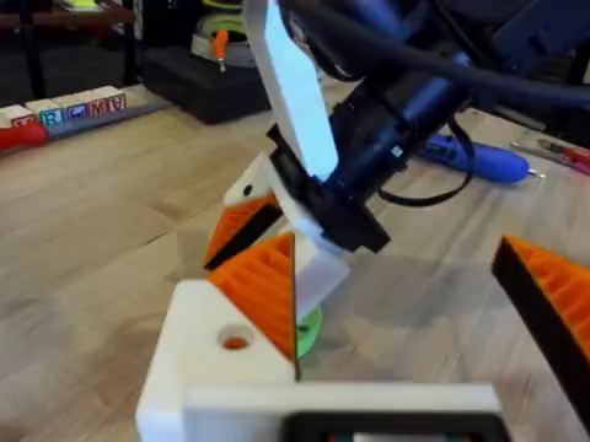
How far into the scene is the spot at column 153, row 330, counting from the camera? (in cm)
roughly 33.9 cm
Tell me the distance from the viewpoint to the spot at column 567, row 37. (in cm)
roughly 24.4 cm
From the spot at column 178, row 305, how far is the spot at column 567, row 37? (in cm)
roughly 24.9 cm
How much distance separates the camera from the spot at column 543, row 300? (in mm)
roughly 137 mm
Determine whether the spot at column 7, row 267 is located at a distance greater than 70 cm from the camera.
no
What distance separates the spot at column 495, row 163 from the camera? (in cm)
roughly 62.7 cm
